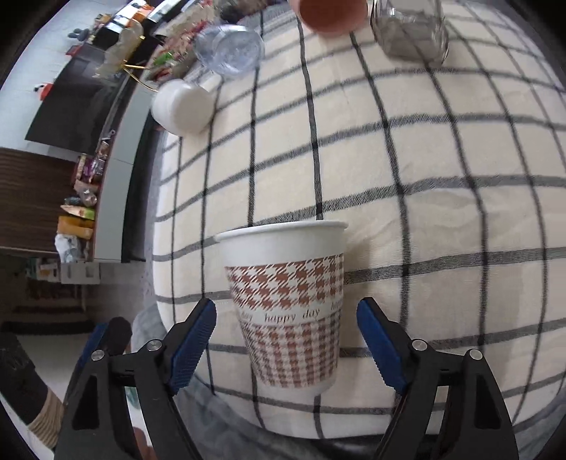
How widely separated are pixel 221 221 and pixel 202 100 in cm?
14.1

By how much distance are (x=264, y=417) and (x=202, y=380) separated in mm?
87

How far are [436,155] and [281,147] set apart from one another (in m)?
0.122

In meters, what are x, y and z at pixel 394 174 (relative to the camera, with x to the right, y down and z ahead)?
(0.072, -0.046, 0.126)

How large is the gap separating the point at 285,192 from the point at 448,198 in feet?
0.391

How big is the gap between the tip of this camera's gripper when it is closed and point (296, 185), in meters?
0.087

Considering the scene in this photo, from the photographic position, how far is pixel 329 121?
0.497 ft

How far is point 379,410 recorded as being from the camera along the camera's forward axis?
0.113 meters

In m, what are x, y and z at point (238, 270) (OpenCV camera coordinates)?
(-0.021, 0.012, 0.096)

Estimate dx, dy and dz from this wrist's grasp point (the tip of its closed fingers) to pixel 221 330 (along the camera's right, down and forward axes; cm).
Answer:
(-6.2, 4.6, 5.9)

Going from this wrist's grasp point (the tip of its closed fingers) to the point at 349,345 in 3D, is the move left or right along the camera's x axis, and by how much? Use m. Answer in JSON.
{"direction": "right", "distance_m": 0.042}

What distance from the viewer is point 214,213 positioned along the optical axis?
203 mm

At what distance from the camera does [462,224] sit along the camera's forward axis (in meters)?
0.102

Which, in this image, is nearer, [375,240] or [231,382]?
[375,240]

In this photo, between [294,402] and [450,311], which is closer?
[450,311]

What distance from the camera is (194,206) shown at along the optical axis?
0.220m

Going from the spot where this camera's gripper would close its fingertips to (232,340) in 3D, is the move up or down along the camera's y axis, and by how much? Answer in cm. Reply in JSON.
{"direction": "down", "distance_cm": 5.2}

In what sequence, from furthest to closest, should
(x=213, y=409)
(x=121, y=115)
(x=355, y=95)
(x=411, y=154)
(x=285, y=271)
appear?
(x=121, y=115)
(x=213, y=409)
(x=355, y=95)
(x=411, y=154)
(x=285, y=271)

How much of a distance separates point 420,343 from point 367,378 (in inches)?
3.06

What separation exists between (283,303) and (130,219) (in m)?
1.508

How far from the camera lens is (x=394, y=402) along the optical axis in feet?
0.357

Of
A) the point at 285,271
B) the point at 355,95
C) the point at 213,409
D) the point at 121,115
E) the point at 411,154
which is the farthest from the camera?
the point at 121,115

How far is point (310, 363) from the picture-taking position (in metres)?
0.095

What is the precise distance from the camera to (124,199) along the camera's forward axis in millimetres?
1119

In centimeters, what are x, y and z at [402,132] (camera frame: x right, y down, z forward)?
(8.3, -7.8, 12.3)

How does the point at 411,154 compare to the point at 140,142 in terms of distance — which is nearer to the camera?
the point at 411,154

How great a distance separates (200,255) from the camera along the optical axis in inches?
8.22
